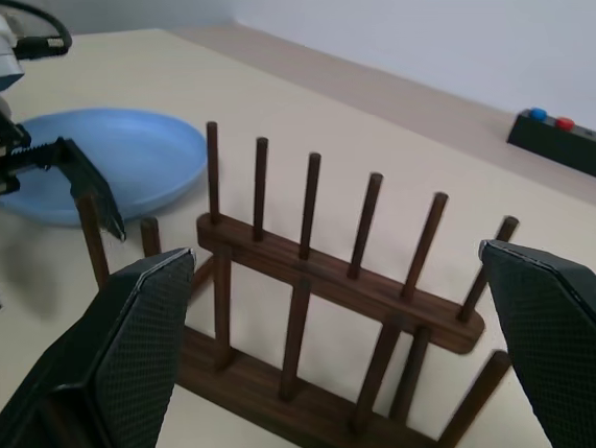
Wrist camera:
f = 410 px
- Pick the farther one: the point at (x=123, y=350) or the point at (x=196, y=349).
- The point at (x=196, y=349)
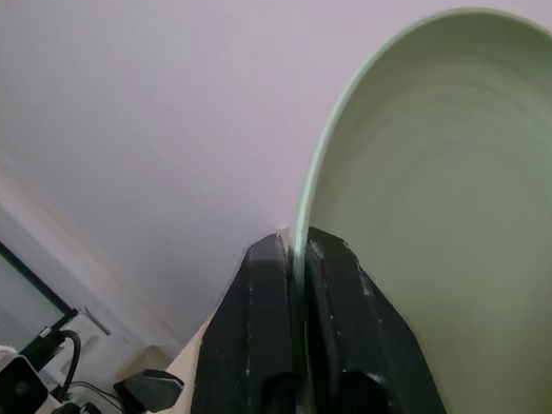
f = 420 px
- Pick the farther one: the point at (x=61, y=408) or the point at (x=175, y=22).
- The point at (x=175, y=22)
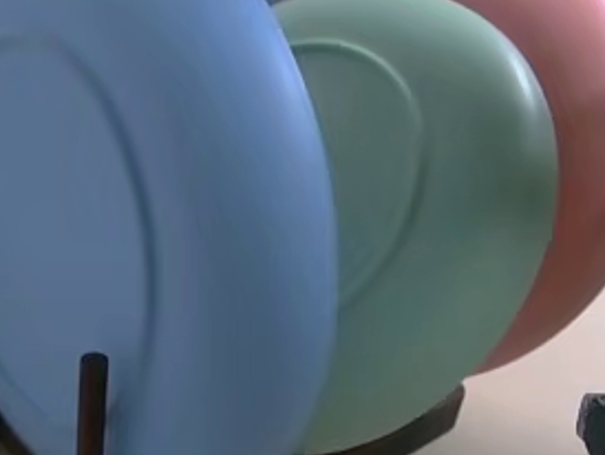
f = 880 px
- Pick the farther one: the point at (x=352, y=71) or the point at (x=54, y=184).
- The point at (x=352, y=71)
